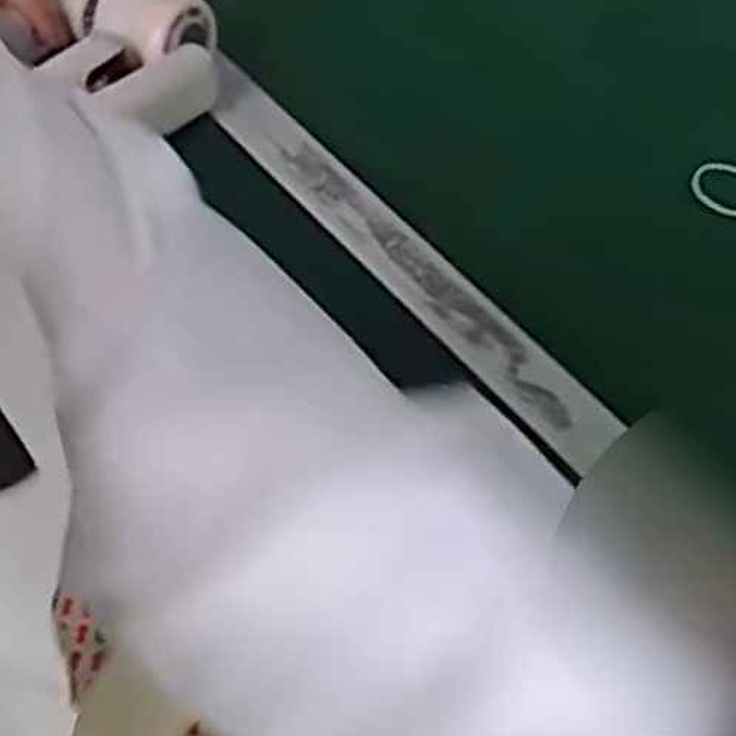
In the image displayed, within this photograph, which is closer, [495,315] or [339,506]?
[339,506]

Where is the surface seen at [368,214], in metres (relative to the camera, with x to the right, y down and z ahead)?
(0.000, -0.090, 0.612)

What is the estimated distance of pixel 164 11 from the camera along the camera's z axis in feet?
2.150

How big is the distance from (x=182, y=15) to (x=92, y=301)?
44.7 centimetres

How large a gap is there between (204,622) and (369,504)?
57 millimetres

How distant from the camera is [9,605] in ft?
0.672

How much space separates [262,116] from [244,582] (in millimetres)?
457

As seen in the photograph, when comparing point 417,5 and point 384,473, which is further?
point 417,5

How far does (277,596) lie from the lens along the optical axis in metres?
0.247

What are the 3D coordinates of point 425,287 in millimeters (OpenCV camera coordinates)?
(33, -45, 581)

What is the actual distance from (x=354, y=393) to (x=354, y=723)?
81mm

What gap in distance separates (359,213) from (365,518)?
39.6 centimetres

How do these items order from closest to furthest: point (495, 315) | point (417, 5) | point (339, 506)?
point (339, 506) < point (495, 315) < point (417, 5)

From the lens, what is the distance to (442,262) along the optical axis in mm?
592

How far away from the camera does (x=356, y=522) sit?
0.239 m

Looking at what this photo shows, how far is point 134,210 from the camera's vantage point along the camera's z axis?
0.261m

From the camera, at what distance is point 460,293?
1.901 feet

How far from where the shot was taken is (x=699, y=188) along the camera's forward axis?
2.196ft

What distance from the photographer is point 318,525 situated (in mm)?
239

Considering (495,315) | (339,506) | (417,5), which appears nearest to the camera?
(339,506)

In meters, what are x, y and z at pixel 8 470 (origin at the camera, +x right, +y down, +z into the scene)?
(-0.066, 0.019, 0.192)

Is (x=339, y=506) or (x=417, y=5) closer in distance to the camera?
(x=339, y=506)

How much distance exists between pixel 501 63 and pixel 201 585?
0.699 meters
